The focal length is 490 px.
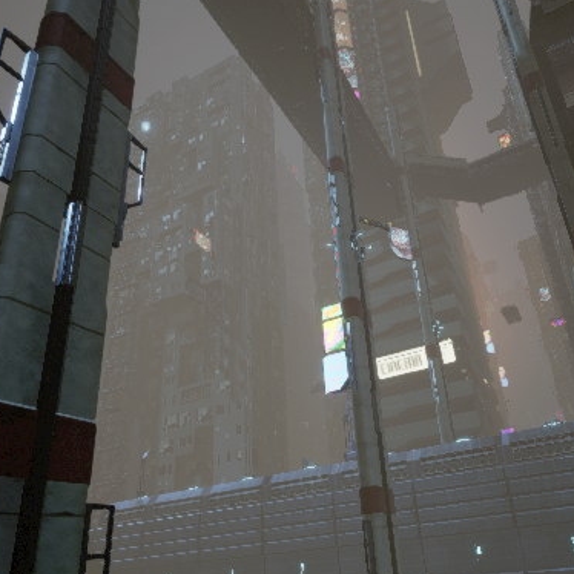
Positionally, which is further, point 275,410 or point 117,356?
point 117,356

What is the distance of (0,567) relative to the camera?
7136mm

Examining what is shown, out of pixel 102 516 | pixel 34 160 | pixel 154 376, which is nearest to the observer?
pixel 34 160

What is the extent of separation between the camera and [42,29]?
12.3m

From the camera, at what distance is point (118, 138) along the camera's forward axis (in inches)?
497

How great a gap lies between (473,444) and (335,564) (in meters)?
12.4

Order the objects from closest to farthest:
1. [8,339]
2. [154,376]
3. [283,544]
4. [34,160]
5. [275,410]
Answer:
[8,339] → [34,160] → [283,544] → [275,410] → [154,376]

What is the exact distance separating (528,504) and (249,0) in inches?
1426

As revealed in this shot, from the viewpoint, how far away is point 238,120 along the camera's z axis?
82.8 m

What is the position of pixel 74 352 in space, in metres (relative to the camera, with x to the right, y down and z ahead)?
(-3.84, 1.27, 9.48)

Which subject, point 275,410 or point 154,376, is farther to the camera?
point 154,376

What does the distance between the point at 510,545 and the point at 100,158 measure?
28.6 metres

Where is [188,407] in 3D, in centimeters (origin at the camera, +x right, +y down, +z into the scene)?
(-1237, 1570, 6318)

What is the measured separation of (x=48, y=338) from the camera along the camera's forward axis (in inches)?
363

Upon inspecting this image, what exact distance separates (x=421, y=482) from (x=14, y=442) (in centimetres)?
2776

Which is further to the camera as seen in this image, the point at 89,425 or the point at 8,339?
the point at 89,425

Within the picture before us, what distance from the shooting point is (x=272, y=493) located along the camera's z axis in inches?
1424

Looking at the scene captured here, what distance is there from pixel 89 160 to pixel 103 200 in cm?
82

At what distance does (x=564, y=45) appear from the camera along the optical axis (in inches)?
1087

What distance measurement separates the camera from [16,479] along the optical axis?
7778 mm

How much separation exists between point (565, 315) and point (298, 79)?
29919mm

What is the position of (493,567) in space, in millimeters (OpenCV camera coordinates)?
(12182, 16563, 25947)

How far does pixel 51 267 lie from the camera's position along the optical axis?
32.1 ft
